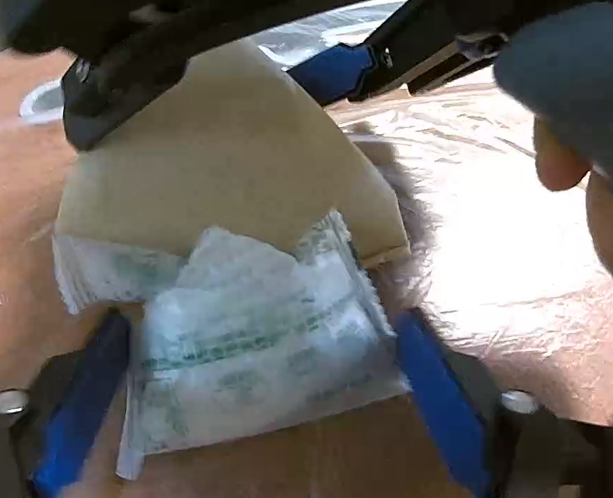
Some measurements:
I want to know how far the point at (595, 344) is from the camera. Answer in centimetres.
13.8 cm.
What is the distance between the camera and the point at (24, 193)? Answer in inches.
5.5 in from the camera.
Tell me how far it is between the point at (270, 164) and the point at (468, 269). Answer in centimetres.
That's roughly 8.1 cm.
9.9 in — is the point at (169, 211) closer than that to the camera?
yep
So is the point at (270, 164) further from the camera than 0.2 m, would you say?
nope
